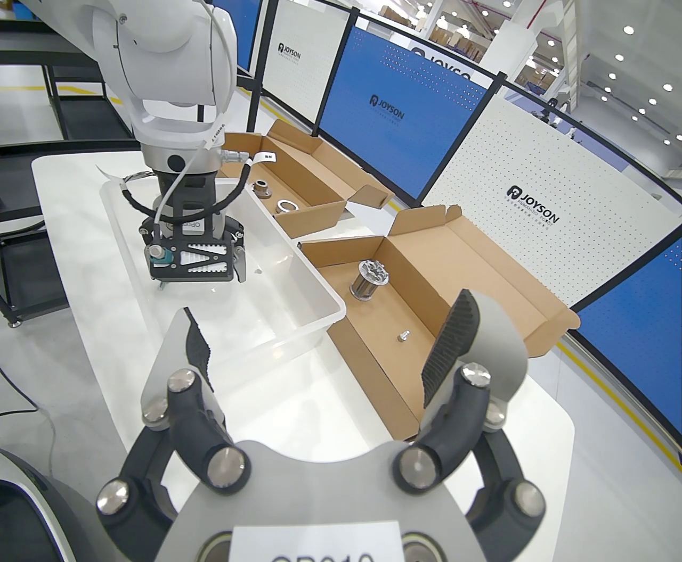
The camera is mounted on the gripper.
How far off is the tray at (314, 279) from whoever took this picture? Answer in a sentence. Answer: In camera coordinates, the tray at (314, 279) has a depth of 34.7 cm.
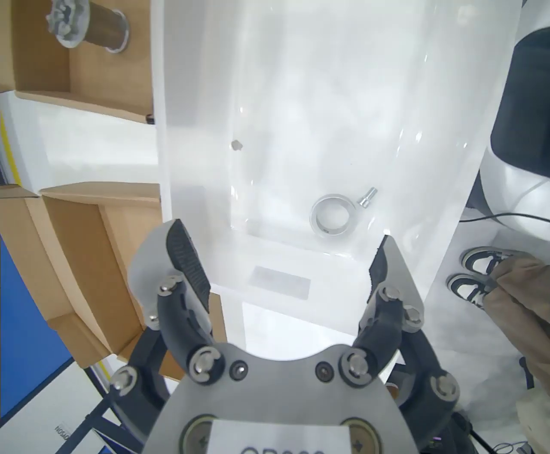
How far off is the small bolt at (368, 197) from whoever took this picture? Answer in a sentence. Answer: In camera coordinates, the small bolt at (368, 197) has a depth of 21.4 cm.
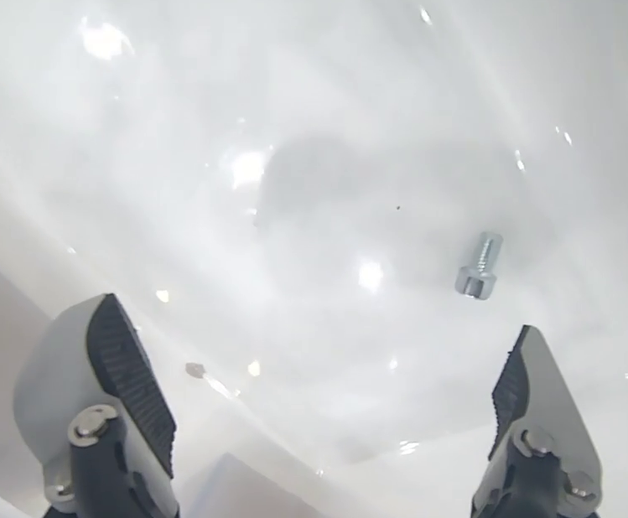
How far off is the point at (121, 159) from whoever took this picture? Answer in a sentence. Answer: In camera coordinates, the point at (121, 159) has a depth of 15.8 cm.
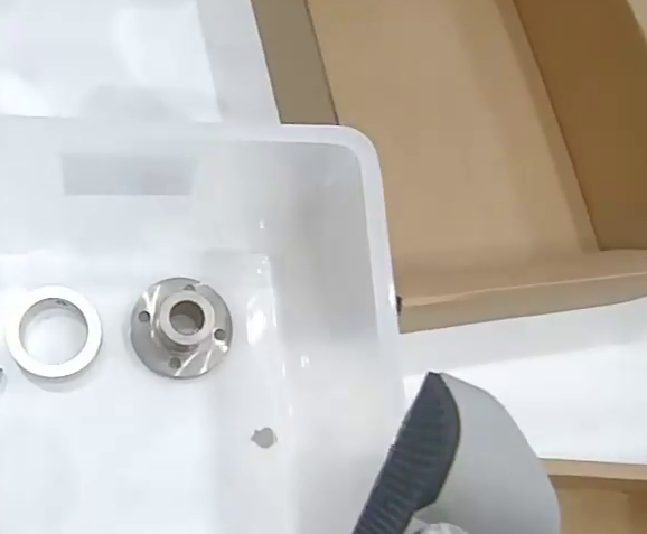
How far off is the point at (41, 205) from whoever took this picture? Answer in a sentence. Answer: In camera coordinates, the point at (41, 205) has a depth of 27.1 cm.
